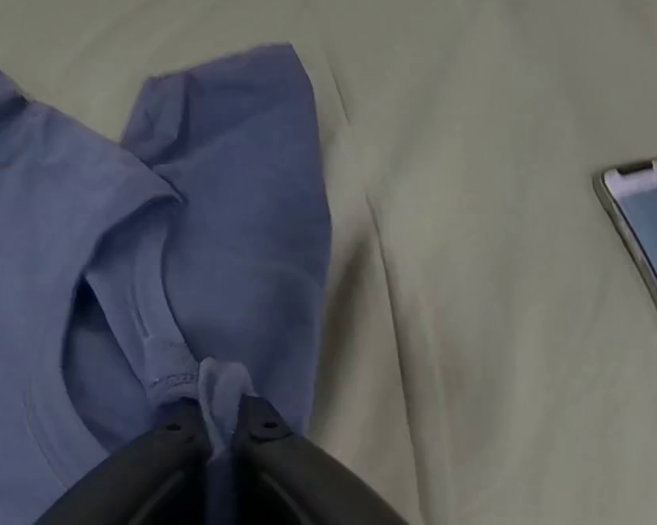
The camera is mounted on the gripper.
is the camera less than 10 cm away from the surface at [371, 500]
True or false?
true

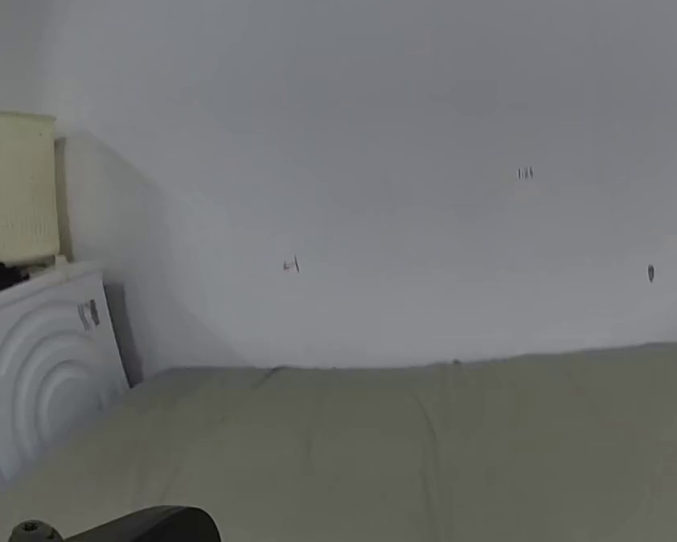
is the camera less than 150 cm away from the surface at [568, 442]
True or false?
true

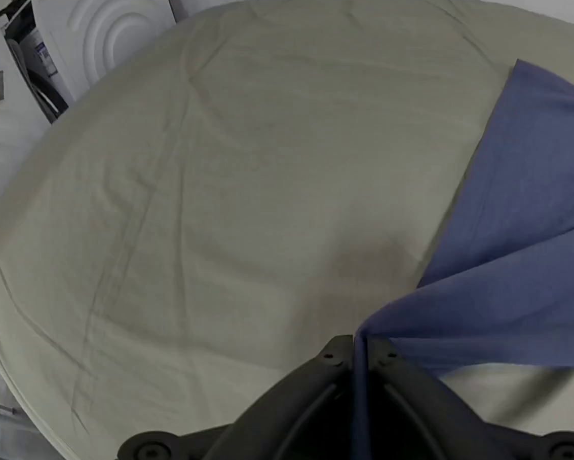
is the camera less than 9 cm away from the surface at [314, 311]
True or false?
false

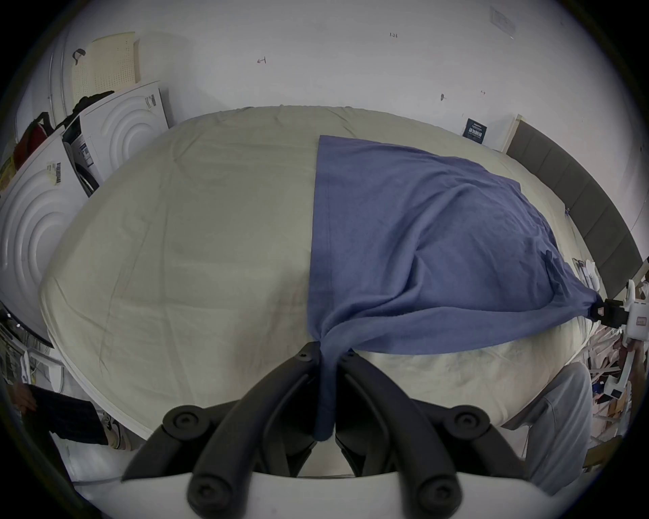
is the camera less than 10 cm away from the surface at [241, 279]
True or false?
false

